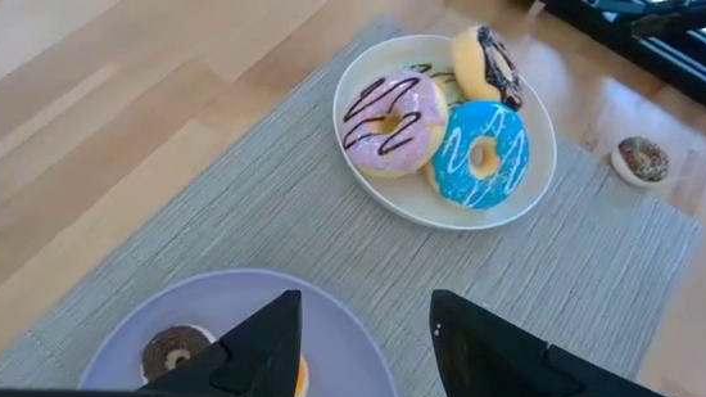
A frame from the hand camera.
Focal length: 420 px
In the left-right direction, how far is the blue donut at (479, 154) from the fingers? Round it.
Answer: Right by 11 centimeters.
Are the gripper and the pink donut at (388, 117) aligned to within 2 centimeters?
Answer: No.
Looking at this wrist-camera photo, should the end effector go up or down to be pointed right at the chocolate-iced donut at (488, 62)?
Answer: Up.
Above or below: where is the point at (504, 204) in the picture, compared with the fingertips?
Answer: Above.
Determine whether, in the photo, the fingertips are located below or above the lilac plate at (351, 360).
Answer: Above.
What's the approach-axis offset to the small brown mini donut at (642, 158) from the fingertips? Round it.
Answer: 28 centimeters.
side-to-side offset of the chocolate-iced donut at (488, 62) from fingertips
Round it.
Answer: Right by 12 centimeters.
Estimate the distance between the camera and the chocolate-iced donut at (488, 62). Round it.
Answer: 32 centimeters.
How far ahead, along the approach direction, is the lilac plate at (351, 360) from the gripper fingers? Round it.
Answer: 13 centimeters.
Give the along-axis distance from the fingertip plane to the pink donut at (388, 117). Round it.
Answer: 24 centimeters.
